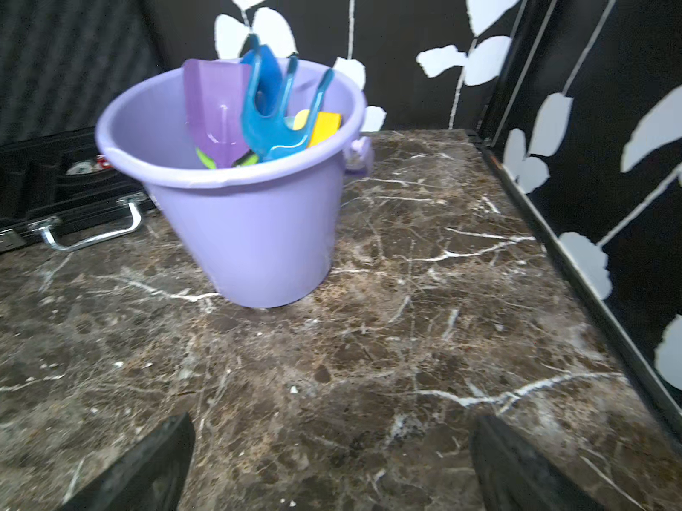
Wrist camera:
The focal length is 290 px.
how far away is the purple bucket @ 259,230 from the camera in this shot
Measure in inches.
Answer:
8.6
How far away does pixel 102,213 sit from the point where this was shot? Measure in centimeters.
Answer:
38.5
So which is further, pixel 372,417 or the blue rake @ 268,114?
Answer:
blue rake @ 268,114
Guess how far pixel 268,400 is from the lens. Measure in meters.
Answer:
0.258
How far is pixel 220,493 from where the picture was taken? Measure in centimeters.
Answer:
21.3
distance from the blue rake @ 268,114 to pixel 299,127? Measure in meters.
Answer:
0.036
